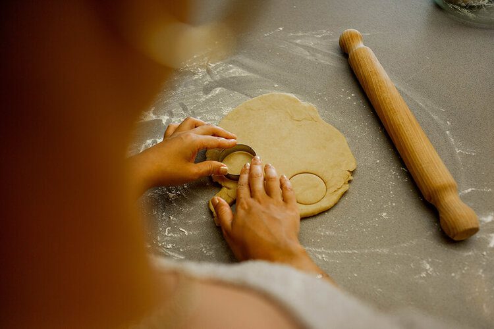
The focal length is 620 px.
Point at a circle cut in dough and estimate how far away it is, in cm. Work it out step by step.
Position in the image: (308, 188)
Edges: (290, 178), (323, 197)
Span in the image = √((323 − 290)² + (197 − 178)²) = 38 px
Real span ≈ 6.0 cm
Distance from the camera = focal length × real span / span in the image = 620 × 6.0 / 38 = 97.9 cm
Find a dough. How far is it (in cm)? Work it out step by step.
Position in the image: (292, 149)
Edges: (234, 109), (347, 187)
Span in the image = √((347 − 234)² + (187 − 109)²) = 137 px
Real span ≈ 22.4 cm
Distance from the camera = focal length × real span / span in the image = 620 × 22.4 / 137 = 101.4 cm
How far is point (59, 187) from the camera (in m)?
0.529
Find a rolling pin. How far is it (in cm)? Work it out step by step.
Position in the image: (410, 139)
Edges: (345, 31), (467, 236)
Span in the image = √((467 − 345)² + (236 − 31)²) = 239 px
Real span ≈ 37.9 cm
Distance from the camera = focal length × real span / span in the image = 620 × 37.9 / 239 = 98.3 cm
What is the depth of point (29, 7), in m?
0.481
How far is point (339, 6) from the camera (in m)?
1.278
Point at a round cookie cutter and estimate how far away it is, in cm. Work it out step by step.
Position in the image: (233, 151)
Edges: (224, 176), (244, 144)
Span in the image = √((244 − 224)² + (176 − 144)²) = 38 px
Real span ≈ 6.1 cm
Distance from the camera = focal length × real span / span in the image = 620 × 6.1 / 38 = 99.5 cm
